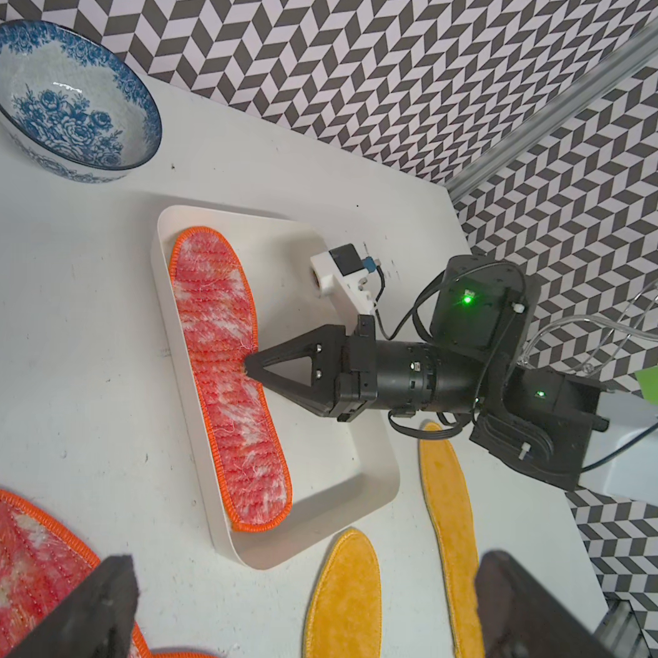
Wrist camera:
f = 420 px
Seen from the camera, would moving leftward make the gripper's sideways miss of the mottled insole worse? No
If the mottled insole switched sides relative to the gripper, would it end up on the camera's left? No
